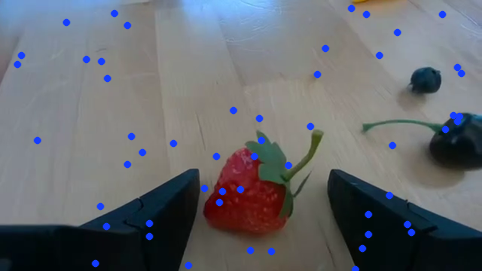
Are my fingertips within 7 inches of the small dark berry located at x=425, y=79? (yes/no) Yes
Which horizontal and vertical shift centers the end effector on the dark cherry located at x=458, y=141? 3.4 inches right; 0.7 inches up
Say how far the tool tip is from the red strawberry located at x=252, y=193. 0.8 inches
